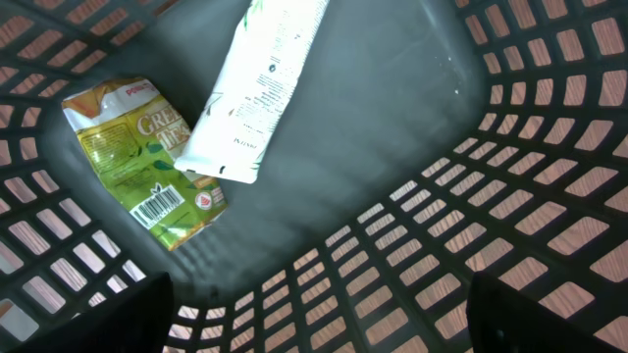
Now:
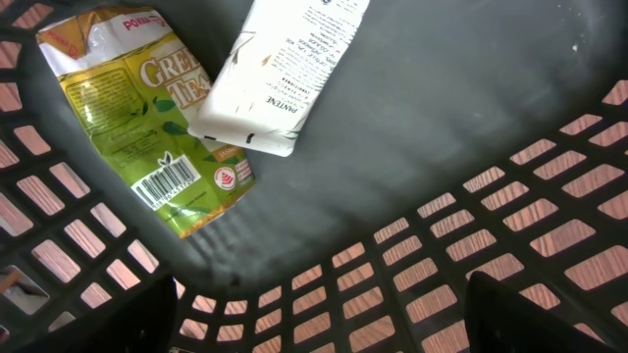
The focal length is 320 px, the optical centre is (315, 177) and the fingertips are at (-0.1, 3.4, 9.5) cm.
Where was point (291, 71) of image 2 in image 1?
[250, 119]
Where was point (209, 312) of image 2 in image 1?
[193, 318]
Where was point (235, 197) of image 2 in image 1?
[212, 215]
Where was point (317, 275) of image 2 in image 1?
[281, 279]
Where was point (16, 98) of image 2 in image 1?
[34, 149]
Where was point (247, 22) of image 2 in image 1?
[216, 86]
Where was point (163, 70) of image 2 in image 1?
[154, 122]
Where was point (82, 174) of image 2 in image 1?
[84, 207]
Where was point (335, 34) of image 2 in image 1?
[279, 92]
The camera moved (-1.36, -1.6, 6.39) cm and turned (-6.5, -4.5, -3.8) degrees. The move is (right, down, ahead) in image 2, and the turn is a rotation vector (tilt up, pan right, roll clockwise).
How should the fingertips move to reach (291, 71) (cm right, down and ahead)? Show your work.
In image 1: (250, 119)
Lens distortion: small, but the shift is too small to rely on once the turn is undone
Depth ~ 17.4 cm
Right of the camera = (x - centre x) * depth / focal length = (291 - 315) * 17.4 / 320 = -1.3 cm
Down from the camera = (y - centre y) * depth / focal length = (71 - 177) * 17.4 / 320 = -5.8 cm
Offset = (right, down, depth) - fingertips = (-1.3, -5.8, 17.4) - (-0.1, 3.4, 9.5) = (-1.2, -9.2, 7.9) cm
Would closing now pinch that exact spot? no
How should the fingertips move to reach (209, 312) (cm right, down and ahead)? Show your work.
In image 1: (193, 318)
Lens distortion: small
Without the rotation = (193, 318) rotated by (6.5, 4.5, 3.8) degrees = (218, 267)
Disparity in y = 267 - 312 = -45 px
Pixels from centre = 267 - 177 = 90 px
Depth = (focal length * move down - pixels from centre * move ahead) / disparity = (320 * (-1.6) - 90 * 6.39) / (-45) = (-512 - 575.1) / (-45) = -1087.1 / (-45) = 24.2 cm
Right of the camera = (x - centre x) * depth / focal length = (209 - 315) * 24.2 / 320 = -8.0 cm
Down from the camera = (y - centre y) * depth / focal length = (312 - 177) * 24.2 / 320 = 10.2 cm
Offset = (right, down, depth) - fingertips = (-8.0, 10.2, 24.2) - (-0.1, 3.4, 9.5) = (-7.9, 6.8, 14.7) cm
Would closing now pinch that exact spot? no
